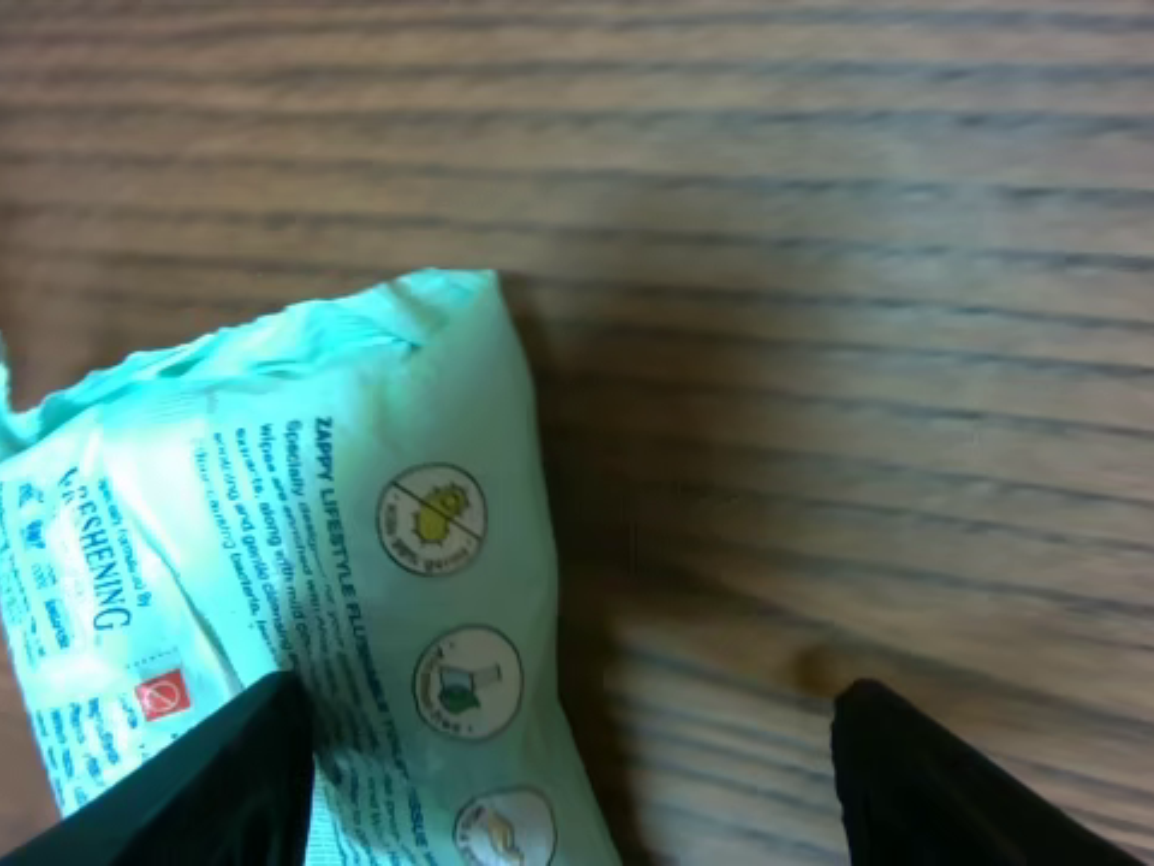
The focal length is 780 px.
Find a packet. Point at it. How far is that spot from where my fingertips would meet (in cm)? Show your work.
Where the fingertips would meet: at (594, 715), depth ≈ 9.5 cm
Packet: at (258, 506), depth ≈ 8.7 cm
Forward = object depth - fingertip depth = 8.7 - 9.5 = -0.8 cm
Right of the fingertips ≈ -3.8 cm
Down from the fingertips ≈ -2.6 cm
Total distance = √(forward² + right² + down²) = √((-0.8)² + (-3.8)² + (-2.6)²) = 4.7 cm
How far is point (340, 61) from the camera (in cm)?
11.3
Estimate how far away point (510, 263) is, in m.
0.112
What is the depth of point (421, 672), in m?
0.090
